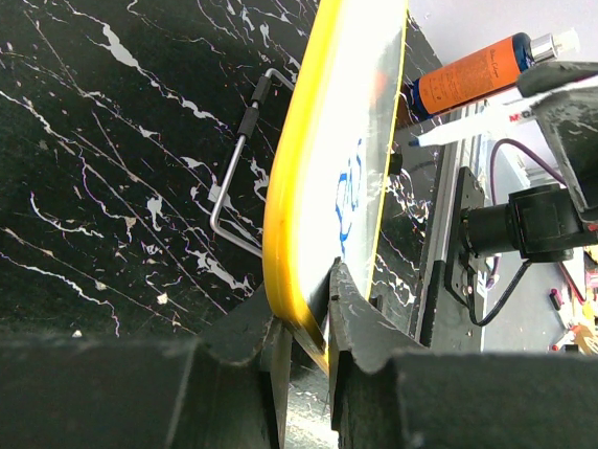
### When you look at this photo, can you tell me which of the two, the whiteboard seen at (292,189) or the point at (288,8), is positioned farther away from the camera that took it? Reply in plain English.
The point at (288,8) is the farther one.

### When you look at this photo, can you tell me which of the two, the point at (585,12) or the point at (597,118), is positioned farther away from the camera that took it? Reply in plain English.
The point at (585,12) is the farther one.

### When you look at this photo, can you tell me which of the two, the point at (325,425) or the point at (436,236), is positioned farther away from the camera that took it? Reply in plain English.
The point at (436,236) is the farther one.

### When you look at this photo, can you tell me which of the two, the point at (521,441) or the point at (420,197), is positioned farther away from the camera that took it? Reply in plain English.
The point at (420,197) is the farther one.

